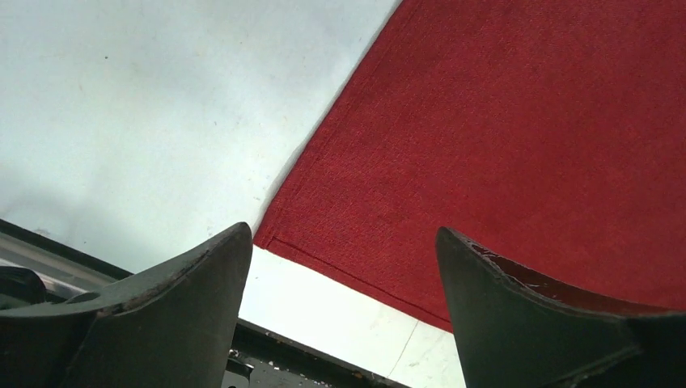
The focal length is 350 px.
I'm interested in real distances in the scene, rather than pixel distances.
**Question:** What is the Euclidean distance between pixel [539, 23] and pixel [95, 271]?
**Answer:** Pixel [539, 23] and pixel [95, 271] are 12.2 inches apart.

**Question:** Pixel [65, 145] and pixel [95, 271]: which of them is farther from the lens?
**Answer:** Between pixel [95, 271] and pixel [65, 145], the one that lies farther from the camera is pixel [95, 271].

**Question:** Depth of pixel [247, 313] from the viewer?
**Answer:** The distance between the lens and pixel [247, 313] is 9.6 inches.

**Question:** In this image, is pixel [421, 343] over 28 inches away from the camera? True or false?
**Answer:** False.

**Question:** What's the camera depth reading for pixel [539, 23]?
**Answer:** The range from the camera to pixel [539, 23] is 8.2 inches.

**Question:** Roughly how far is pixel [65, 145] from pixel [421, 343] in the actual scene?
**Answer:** The 3D distance between pixel [65, 145] and pixel [421, 343] comes to 11.3 inches.

